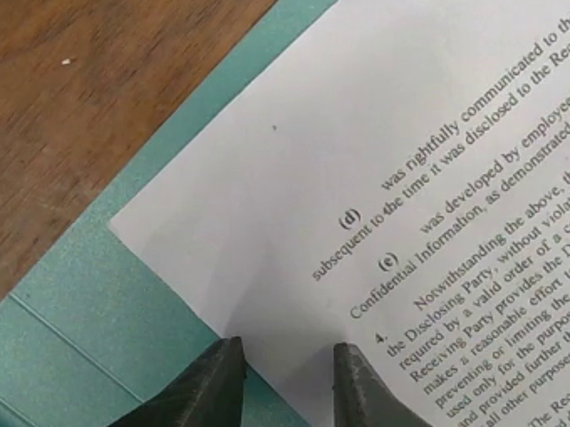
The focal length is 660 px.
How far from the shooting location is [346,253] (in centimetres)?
14.5

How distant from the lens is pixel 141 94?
14.0cm

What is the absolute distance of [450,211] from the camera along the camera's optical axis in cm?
14.4

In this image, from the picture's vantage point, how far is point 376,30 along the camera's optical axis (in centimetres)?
13.7

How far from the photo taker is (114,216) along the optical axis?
0.14 m

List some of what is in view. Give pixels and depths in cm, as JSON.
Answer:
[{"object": "file", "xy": [530, 128], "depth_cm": 14.0}, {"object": "folder", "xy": [96, 295], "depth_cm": 14.7}]

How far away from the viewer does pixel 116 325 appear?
14.9 cm

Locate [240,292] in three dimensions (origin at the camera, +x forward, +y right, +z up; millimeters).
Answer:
(147, -10, -18)

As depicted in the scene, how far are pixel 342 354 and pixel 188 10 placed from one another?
77 millimetres

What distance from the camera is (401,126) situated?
0.461 feet

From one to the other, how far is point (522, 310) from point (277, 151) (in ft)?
0.22

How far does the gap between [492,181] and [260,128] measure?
0.05 meters

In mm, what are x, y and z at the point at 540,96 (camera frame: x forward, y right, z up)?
(139, 55, 25)

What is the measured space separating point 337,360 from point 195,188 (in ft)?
0.16

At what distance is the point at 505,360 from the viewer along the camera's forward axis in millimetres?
150
